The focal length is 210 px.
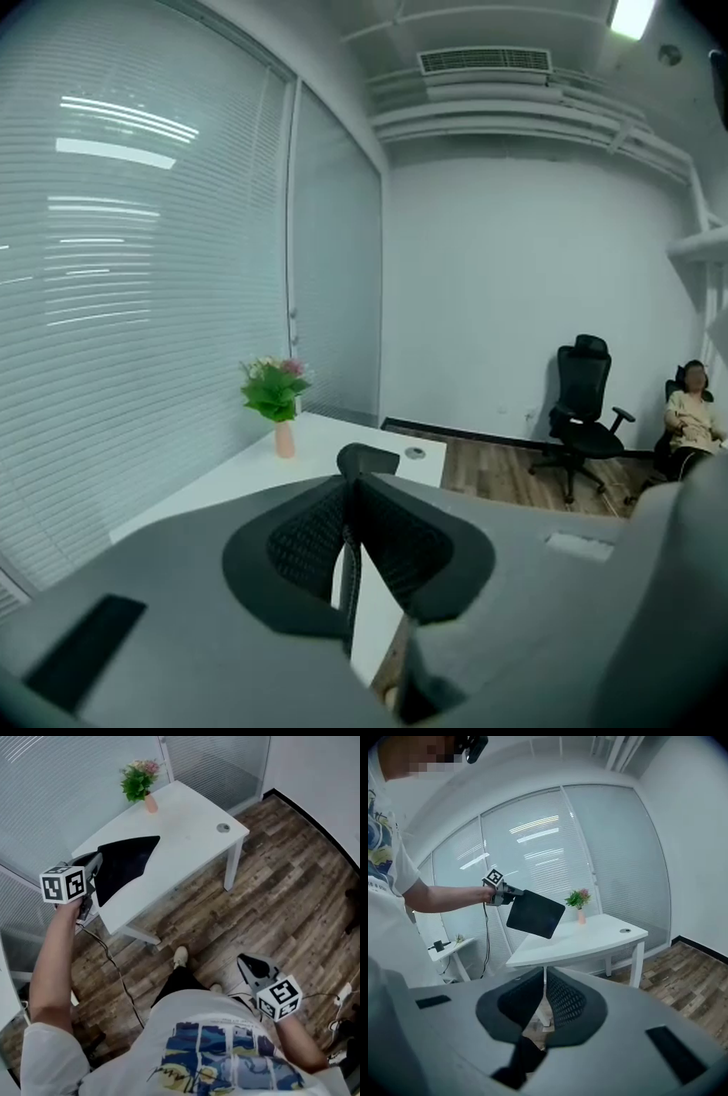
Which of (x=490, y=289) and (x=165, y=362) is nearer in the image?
(x=165, y=362)

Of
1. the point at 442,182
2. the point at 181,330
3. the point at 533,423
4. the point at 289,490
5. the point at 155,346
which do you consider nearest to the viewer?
the point at 289,490

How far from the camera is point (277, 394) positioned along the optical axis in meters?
0.520

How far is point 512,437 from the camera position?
6.004ft

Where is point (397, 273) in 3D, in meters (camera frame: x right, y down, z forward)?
(0.304, -0.814, 1.842)

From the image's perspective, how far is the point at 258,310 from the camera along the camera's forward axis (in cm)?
69.2

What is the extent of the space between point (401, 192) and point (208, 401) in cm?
221.7

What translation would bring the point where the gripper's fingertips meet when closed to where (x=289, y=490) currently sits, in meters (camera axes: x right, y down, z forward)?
(-0.039, 0.006, -0.020)

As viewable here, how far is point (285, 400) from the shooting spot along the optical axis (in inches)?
19.83

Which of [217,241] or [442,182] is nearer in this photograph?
[217,241]

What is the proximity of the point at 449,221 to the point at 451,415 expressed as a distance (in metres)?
1.802

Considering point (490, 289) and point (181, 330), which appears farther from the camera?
point (490, 289)

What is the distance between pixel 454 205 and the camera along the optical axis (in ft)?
5.128

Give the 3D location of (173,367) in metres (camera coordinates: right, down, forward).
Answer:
(-0.497, 0.009, 0.450)

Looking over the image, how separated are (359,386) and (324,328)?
0.605m

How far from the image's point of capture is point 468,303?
1.715 meters

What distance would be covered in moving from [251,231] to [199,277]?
264 mm

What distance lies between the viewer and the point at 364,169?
1.281 metres

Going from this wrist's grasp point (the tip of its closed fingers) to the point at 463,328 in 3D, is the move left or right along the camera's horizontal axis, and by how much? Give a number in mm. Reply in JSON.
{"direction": "right", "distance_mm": 859}

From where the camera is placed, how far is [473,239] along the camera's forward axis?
5.172ft

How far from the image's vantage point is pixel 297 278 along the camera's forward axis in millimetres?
840

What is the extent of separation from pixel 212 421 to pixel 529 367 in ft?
7.304

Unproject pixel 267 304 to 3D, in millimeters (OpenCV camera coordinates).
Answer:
(-354, -216, 724)

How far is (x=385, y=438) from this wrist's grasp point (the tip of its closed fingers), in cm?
67.4

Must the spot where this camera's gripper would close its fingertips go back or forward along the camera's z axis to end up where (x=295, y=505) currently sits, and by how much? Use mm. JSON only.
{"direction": "back", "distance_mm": 35}

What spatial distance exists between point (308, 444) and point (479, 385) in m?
1.702

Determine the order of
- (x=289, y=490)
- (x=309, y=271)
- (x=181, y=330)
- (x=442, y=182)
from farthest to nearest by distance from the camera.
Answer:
(x=442, y=182) > (x=309, y=271) > (x=181, y=330) > (x=289, y=490)
